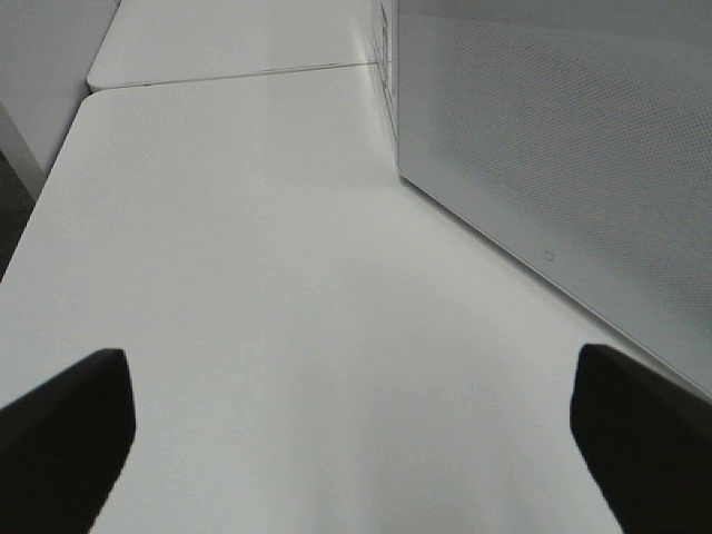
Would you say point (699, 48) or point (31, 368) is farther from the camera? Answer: point (31, 368)
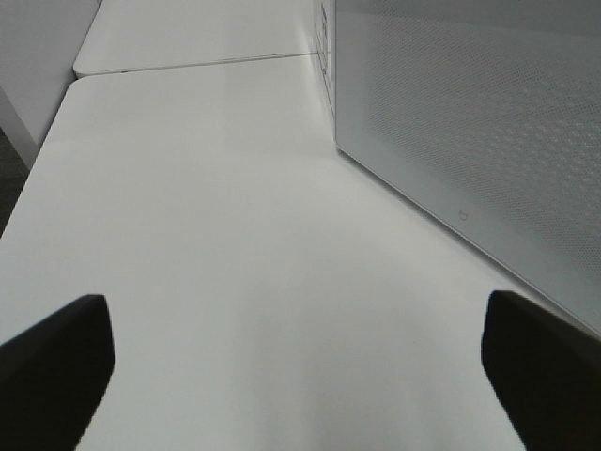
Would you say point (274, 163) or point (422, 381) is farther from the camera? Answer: point (274, 163)
